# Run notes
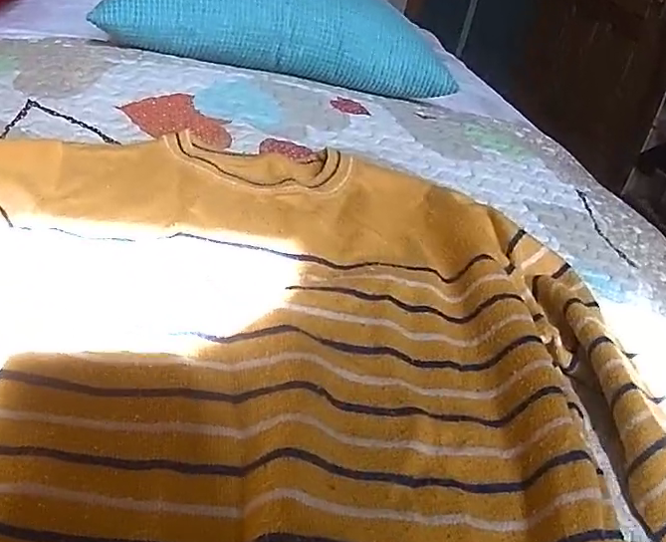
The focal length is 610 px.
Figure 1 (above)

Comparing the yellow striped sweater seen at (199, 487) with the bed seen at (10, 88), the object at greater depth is the bed.
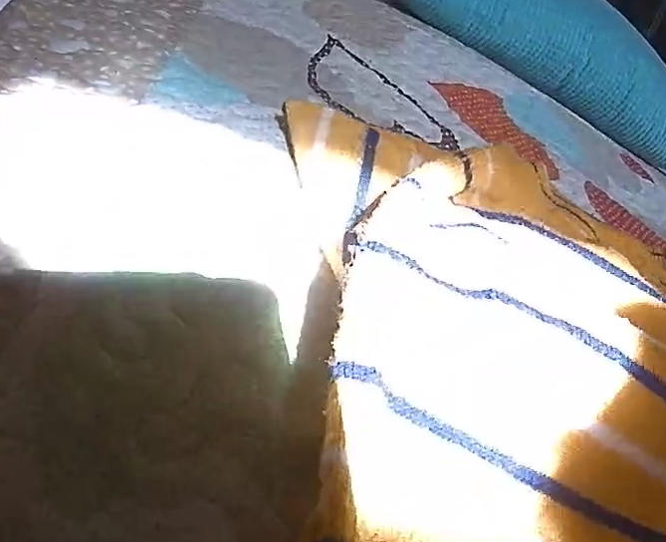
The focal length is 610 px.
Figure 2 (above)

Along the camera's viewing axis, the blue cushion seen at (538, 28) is 56.7 cm out.
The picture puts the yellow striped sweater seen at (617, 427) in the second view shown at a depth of 15.9 cm.
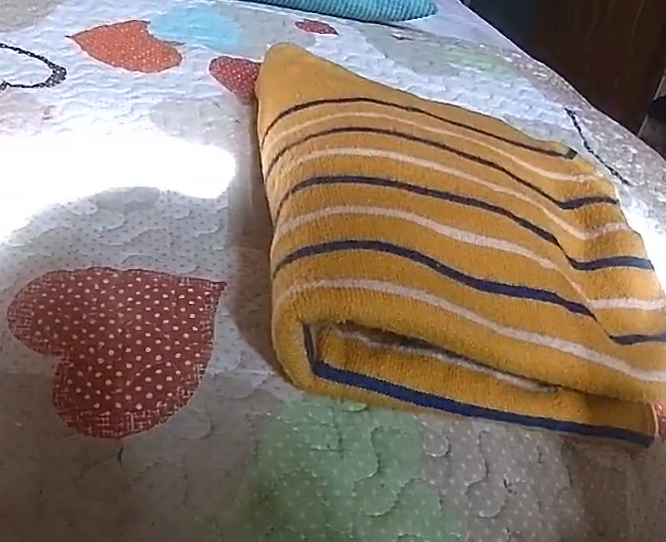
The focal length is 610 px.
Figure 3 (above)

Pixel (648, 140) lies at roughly 228.8 cm from the camera.
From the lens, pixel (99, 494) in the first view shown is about 20.9 cm away.
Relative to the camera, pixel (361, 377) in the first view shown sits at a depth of 30.8 cm.
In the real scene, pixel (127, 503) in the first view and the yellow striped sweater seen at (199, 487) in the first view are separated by 3.1 cm, point to point.
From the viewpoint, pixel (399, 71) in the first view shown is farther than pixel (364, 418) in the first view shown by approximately 44.1 cm.
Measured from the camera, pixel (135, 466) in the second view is 12.5 cm away.
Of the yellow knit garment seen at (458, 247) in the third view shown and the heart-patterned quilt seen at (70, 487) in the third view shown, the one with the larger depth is the yellow knit garment.
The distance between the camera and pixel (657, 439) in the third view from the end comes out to 31.3 cm.
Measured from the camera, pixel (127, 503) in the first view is 21.0 cm away.
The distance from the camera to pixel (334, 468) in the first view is 25.0 cm.
